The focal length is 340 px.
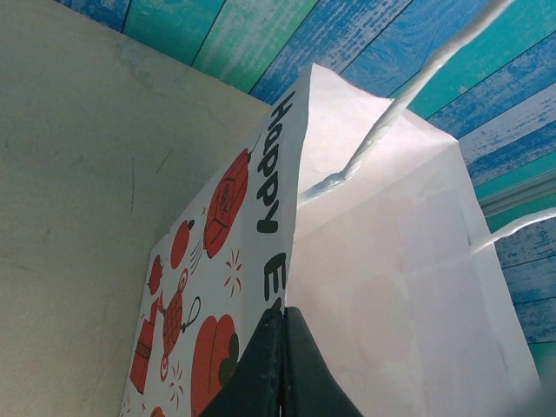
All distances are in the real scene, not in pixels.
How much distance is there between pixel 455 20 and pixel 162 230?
44.6 cm

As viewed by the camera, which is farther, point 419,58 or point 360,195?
point 419,58

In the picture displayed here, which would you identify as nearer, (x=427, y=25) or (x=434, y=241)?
(x=434, y=241)

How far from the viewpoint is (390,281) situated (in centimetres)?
20.2

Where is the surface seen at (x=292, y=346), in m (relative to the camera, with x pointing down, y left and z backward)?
(0.028, -0.003, -0.070)

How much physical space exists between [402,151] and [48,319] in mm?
293

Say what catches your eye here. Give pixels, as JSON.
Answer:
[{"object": "bag", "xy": [382, 287]}, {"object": "white cord handle", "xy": [382, 130]}]

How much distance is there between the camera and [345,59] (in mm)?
483

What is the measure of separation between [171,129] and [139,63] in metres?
0.10

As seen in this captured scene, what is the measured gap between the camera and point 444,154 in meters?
0.18

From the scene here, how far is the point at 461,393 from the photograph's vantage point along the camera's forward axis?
15.3cm

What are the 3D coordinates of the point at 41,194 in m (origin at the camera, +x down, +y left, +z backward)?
(-0.013, 0.214, -0.302)

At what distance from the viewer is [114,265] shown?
1.030 ft

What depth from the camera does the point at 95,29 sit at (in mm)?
401

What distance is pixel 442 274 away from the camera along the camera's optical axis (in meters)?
0.18

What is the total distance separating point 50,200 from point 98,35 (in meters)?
0.22

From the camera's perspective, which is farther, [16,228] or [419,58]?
[419,58]

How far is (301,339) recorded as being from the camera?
7.3 centimetres
